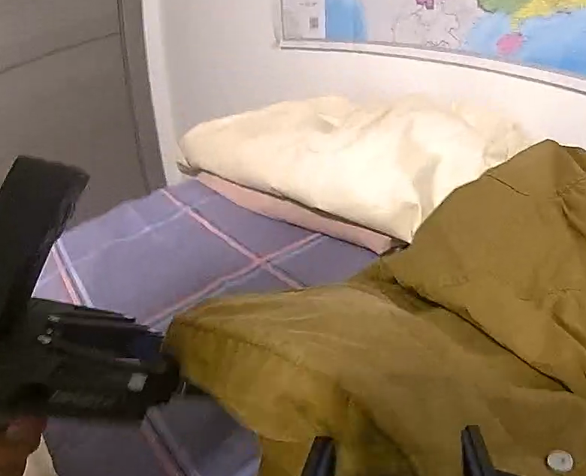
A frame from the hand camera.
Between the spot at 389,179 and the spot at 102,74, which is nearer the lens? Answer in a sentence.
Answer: In the depth comparison of the spot at 102,74 and the spot at 389,179, the closer one is the spot at 389,179.
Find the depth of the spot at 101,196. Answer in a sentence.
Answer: In this image, the depth of the spot at 101,196 is roughly 1509 mm.
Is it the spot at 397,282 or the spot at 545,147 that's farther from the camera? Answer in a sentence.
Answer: Of the spot at 397,282 and the spot at 545,147, the one with the larger depth is the spot at 545,147.
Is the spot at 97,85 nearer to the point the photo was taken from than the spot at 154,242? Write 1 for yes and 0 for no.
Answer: 0
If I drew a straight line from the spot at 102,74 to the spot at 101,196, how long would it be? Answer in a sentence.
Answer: The spot at 101,196 lies at a distance from the spot at 102,74 of about 412 mm.
